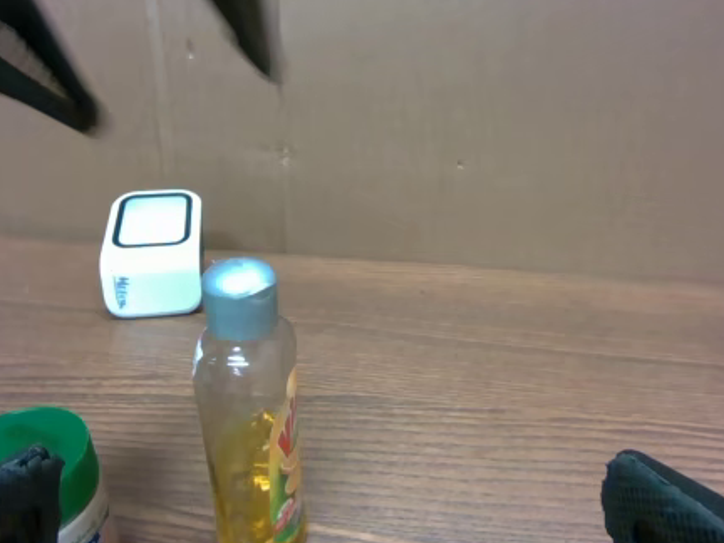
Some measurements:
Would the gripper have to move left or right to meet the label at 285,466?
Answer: left
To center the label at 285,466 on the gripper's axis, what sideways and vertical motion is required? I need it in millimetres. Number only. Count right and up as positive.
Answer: -28, -110
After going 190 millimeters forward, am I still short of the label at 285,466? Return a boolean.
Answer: false
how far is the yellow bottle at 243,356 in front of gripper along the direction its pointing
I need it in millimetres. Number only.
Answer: 119
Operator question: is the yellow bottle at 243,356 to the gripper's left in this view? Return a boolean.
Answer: true
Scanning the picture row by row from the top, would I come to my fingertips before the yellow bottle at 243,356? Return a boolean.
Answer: false
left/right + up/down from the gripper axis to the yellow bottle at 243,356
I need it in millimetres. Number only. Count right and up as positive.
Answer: -43, -52
